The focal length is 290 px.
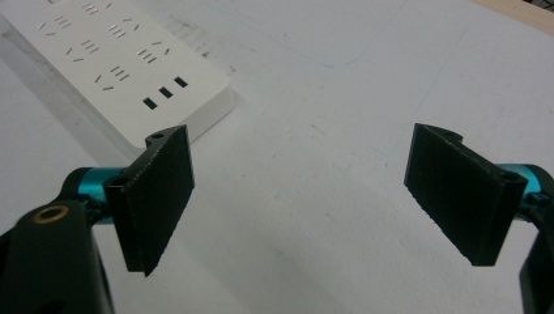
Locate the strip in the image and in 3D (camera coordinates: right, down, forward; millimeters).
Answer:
[119,67], at (-122, -69, 219)

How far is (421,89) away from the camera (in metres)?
0.259

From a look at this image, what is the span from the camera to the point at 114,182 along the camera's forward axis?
7.2cm

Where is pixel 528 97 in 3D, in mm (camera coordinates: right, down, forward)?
(232, -54, 259)

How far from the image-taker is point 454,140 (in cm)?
8.8

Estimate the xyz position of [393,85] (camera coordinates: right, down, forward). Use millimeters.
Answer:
(108, -65, 260)

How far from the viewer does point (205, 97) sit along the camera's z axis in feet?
0.679

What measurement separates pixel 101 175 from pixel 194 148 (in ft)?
0.455

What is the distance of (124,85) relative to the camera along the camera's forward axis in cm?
21.0

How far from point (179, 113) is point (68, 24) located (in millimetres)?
142

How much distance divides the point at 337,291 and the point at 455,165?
124 millimetres

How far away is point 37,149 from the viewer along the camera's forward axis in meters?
0.215

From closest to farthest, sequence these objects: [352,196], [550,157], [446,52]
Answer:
[352,196]
[550,157]
[446,52]

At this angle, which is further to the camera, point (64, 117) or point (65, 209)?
point (64, 117)

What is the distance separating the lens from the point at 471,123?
0.242m

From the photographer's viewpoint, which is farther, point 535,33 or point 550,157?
point 535,33

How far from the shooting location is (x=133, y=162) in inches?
3.22
